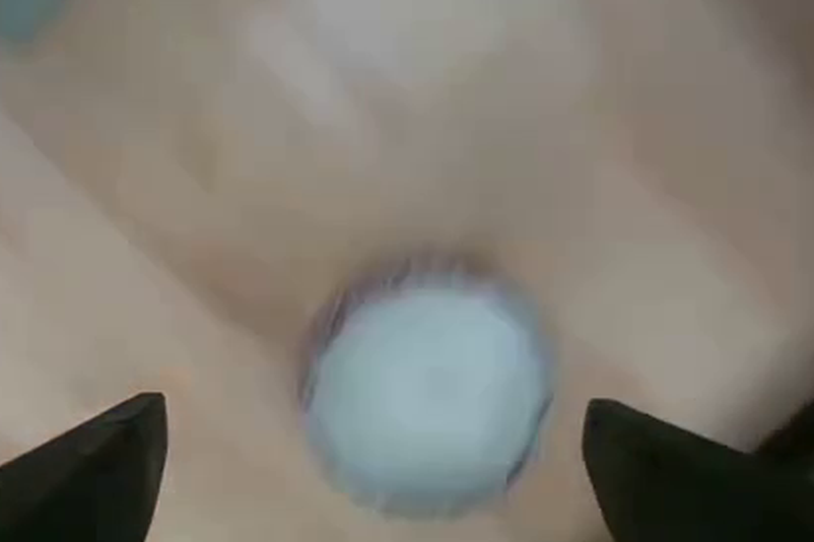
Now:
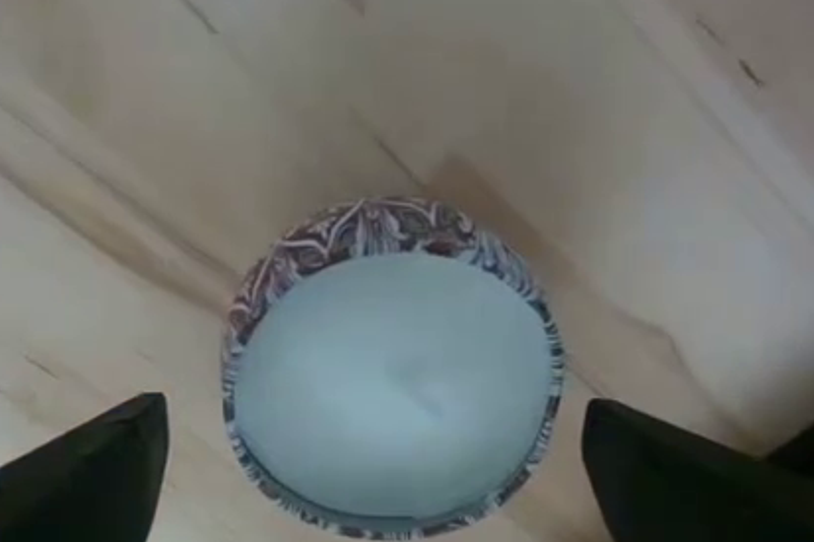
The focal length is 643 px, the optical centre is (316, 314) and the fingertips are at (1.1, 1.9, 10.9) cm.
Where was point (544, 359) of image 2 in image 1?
[535, 368]
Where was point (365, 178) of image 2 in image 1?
[407, 243]
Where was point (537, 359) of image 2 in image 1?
[529, 368]
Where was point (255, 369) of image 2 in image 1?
[327, 377]
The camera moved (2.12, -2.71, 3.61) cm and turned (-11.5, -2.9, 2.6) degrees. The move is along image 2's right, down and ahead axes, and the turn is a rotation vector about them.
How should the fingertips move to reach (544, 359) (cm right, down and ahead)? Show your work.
Match in image 1: (535, 368)
Lens distortion: small
Corrected for the turn = (535, 368) rotated by (11.5, 2.9, -2.6) degrees = (573, 227)
Parallax in y = 227 - 359 = -132 px
Pixels from centre = 227 - 314 = -87 px
Depth = (focal length · move down - pixels from centre · move ahead) / parallax = (643 · (-2.71) - (-87) · 3.61) / (-132) = (-1742.53 - (-314.07)) / (-132) = -1428.46 / (-132) = 10.8 cm
Right of the camera = (x - centre x) · depth / focal length = (544 - 316) · 10.8 / 643 = 3.8 cm
Down from the camera = (y - centre y) · depth / focal length = (359 - 314) · 10.8 / 643 = 0.8 cm
Offset = (right, down, depth) - fingertips = (3.8, 0.8, 10.8) - (1.1, 1.9, 10.9) = (2.7, -1.1, -0.1) cm
Between the fingers? maybe
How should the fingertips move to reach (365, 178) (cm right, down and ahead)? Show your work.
Match in image 1: (407, 243)
Lens distortion: small
Corrected for the turn = (407, 243) rotated by (11.5, 2.9, -2.6) degrees = (439, 101)
Parallax in y = 101 - 178 = -77 px
Pixels from centre = 101 - 314 = -213 px
Depth = (focal length · move down - pixels from centre · move ahead) / parallax = (643 · (-2.71) - (-213) · 3.61) / (-77) = (-1742.53 - (-768.93)) / (-77) = -973.6 / (-77) = 12.6 cm
Right of the camera = (x - centre x) · depth / focal length = (365 - 316) · 12.6 / 643 = 1.0 cm
Down from the camera = (y - centre y) · depth / focal length = (178 - 314) · 12.6 / 643 = -2.7 cm
Offset = (right, down, depth) - fingertips = (1.0, -2.7, 12.6) - (1.1, 1.9, 10.9) = (-0.1, -4.6, 1.7) cm
Between the fingers? no
